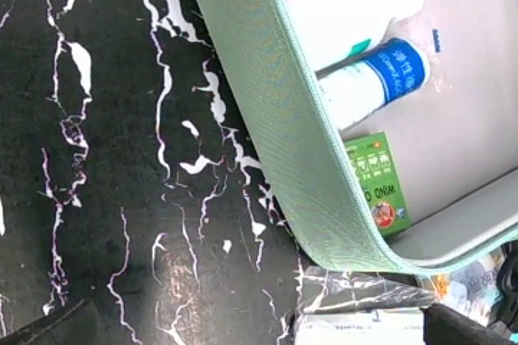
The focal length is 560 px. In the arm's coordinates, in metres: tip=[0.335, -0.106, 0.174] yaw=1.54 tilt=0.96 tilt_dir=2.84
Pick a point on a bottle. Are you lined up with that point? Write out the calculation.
Bottle: pixel (343, 13)
Going straight down, the gripper lands at: (150, 289)
Error right in the image ≈ 0.086 m
Error up in the image ≈ 0.142 m
Image right, in the arm's axes = (cos(yaw), sin(yaw)) = (cos(1.54), sin(1.54)) = (0.031, 1.000)
Image up, in the arm's axes = (-sin(yaw), cos(yaw)) = (-1.000, 0.031)
Move = error right * image right + error up * image up = 0.086 * (0.031, 1.000) + 0.142 * (-1.000, 0.031) = (-0.139, 0.090) m
Target = tip + move = (0.335, -0.106) + (-0.139, 0.090) = (0.196, -0.016) m
Length of the move = sqrt((-0.139)^2 + 0.090^2) = 0.166 m
Lined up (within 0.02 m)? 0.166 >= 0.02, so no
